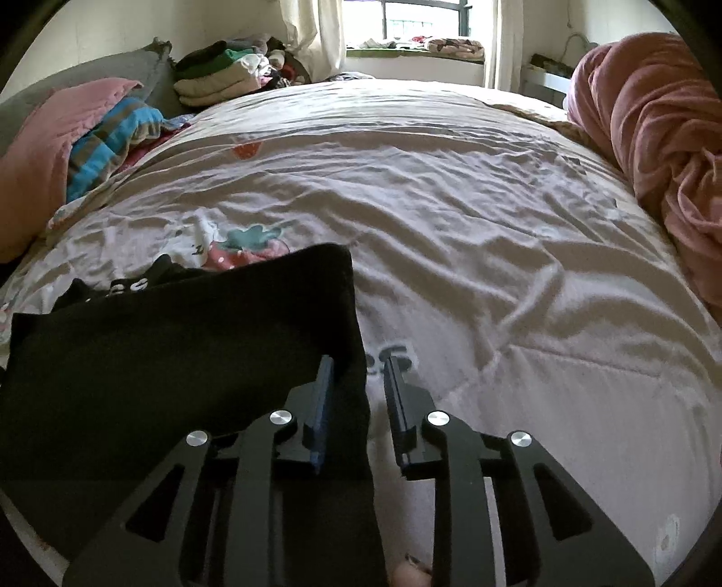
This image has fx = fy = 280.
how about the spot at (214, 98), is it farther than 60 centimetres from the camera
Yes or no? Yes.
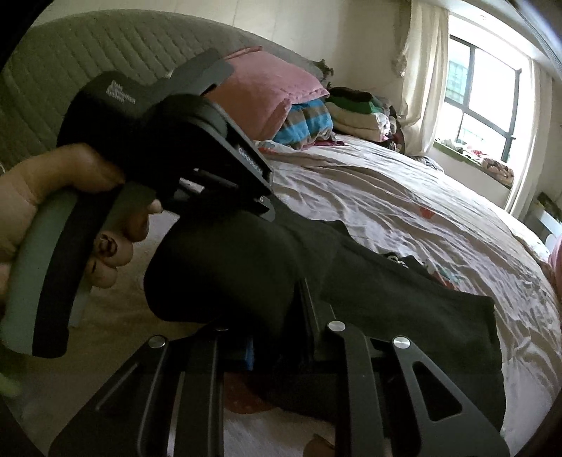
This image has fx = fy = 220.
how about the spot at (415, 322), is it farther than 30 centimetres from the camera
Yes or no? No.
